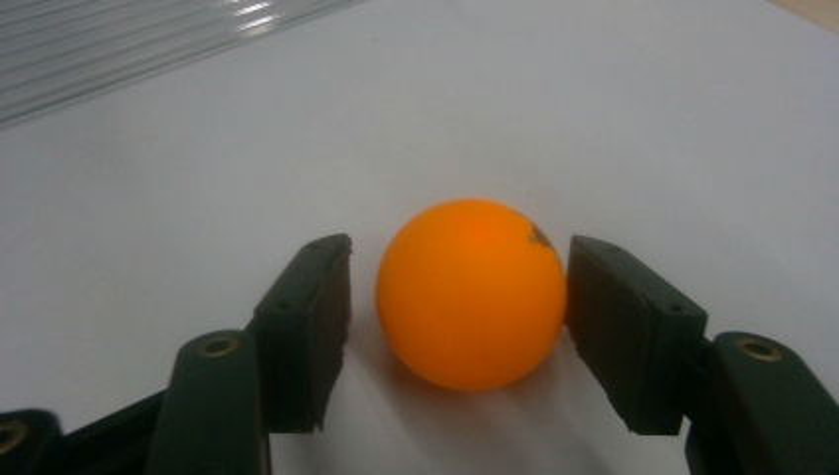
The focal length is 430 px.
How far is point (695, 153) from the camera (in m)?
0.150
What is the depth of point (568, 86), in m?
0.166
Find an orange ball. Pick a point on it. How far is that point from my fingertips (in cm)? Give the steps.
Where the fingertips would meet: at (452, 262), depth ≈ 11.2 cm
Orange ball: at (469, 291), depth ≈ 8.1 cm
Ahead = object depth − fingertip depth = 8.1 − 11.2 = -3.1 cm
Right of the fingertips ≈ 0.1 cm
Down from the fingertips ≈ 0.4 cm
Distance = √(ahead² + right² + down²) = √((-3.1)² + 0.1² + 0.4²) = 3.1 cm
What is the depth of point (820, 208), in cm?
13.8
